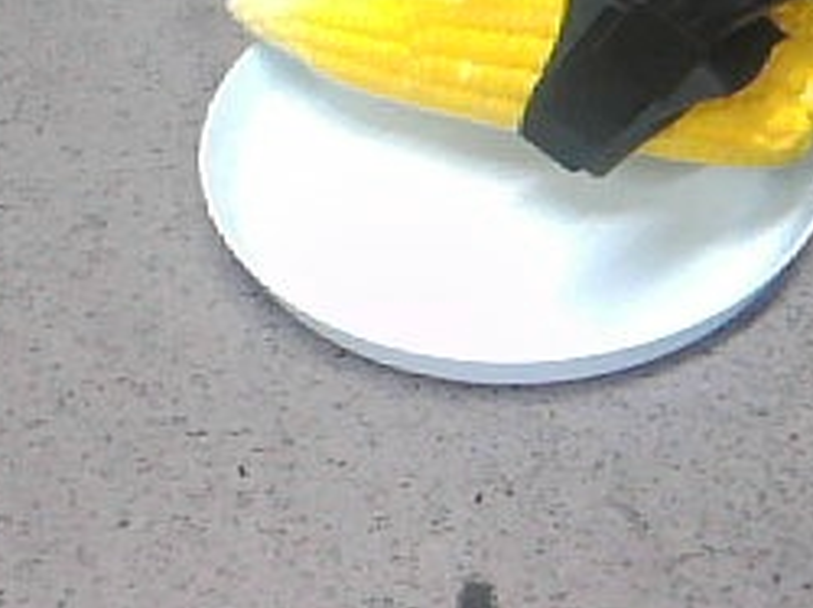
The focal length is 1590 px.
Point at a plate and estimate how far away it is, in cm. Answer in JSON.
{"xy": [414, 232], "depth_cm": 45.5}
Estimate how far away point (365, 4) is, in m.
0.459
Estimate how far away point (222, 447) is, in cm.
41.4
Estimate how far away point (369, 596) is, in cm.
38.0
